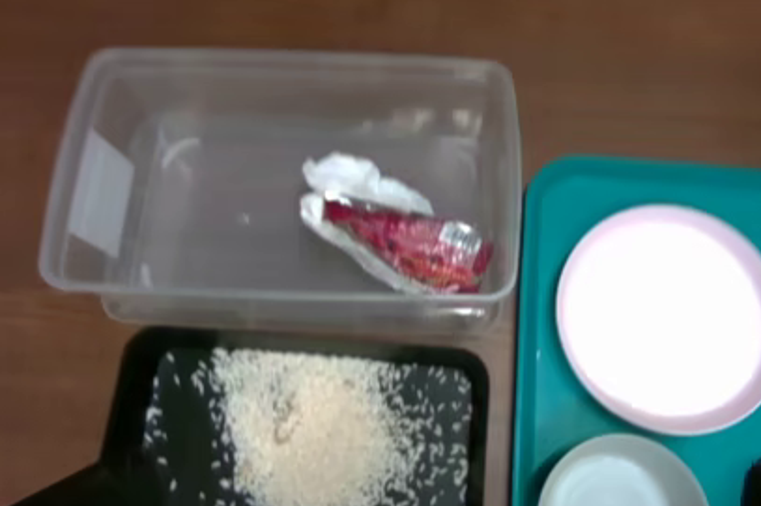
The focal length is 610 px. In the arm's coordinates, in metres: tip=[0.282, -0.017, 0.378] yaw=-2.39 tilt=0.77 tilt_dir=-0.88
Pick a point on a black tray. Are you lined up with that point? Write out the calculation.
Black tray: at (163, 387)
Where the gripper would land if it went straight down: (422, 468)
Offset right in the image: about -0.204 m
Offset up in the image: about 0.057 m
Image right, in the arm's axes = (cos(yaw), sin(yaw)) = (cos(-2.39), sin(-2.39)) = (-0.731, -0.683)
Image up, in the arm's axes = (-sin(yaw), cos(yaw)) = (0.683, -0.731)
Move = offset right * image right + offset up * image up = -0.204 * (-0.731, -0.683) + 0.057 * (0.683, -0.731) = (0.188, 0.098) m
New position = tip + move = (0.282, -0.017) + (0.188, 0.098) = (0.470, 0.081) m
Length of the move = sqrt(0.188^2 + 0.098^2) = 0.212 m
Lined up (within 0.02 m)? 0.212 >= 0.02, so no
